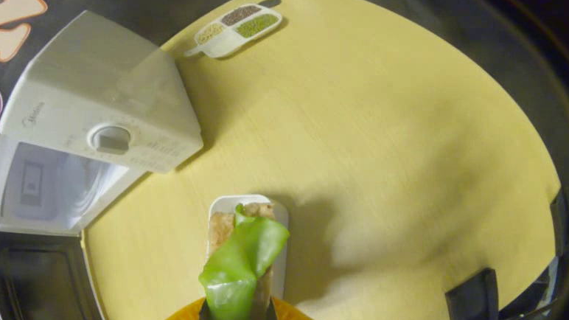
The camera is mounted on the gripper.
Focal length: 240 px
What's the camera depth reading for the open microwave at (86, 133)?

The open microwave at (86, 133) sits about 6.6 inches away.

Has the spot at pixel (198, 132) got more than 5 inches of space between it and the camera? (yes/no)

Yes

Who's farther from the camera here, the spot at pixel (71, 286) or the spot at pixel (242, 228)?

Farther: the spot at pixel (71, 286)

